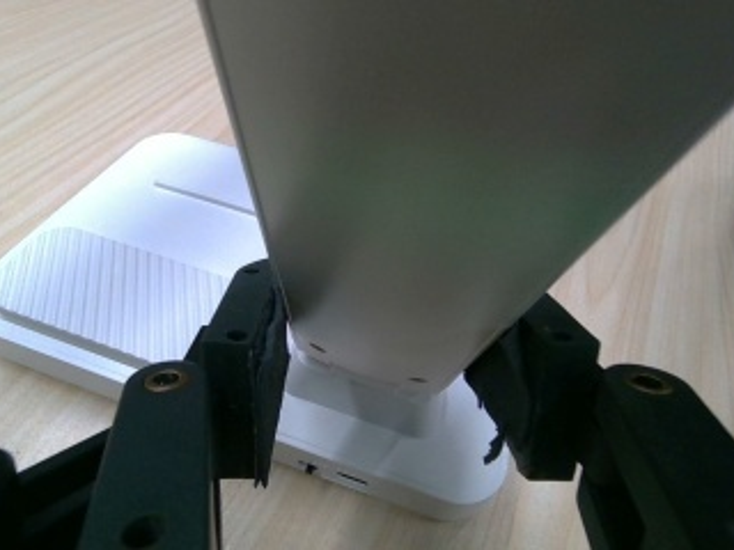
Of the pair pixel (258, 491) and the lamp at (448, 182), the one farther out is pixel (258, 491).
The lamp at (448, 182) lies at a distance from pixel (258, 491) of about 11.8 centimeters.
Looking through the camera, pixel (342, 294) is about 7.9 centimeters away.
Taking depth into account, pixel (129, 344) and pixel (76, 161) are 12.5 centimeters apart.
